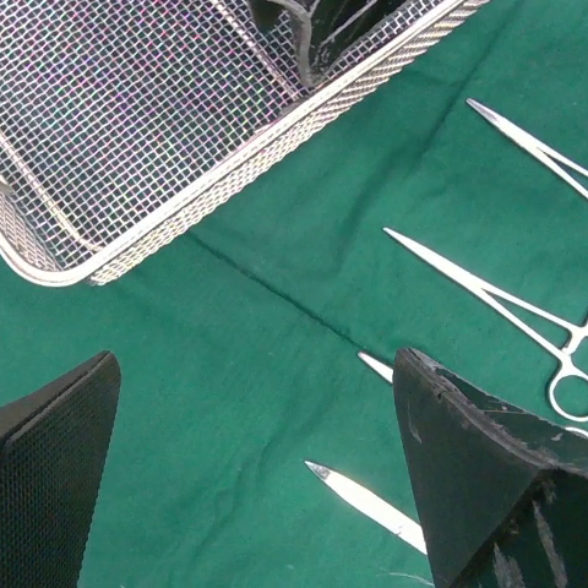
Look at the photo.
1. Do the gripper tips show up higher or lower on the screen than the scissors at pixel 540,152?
The gripper tips are lower in the picture.
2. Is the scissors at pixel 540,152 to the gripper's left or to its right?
Going by the photo, right.
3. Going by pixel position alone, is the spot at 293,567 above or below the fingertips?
The spot at 293,567 appears below the fingertips in the picture.
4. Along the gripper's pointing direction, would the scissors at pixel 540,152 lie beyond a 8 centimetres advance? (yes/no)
yes
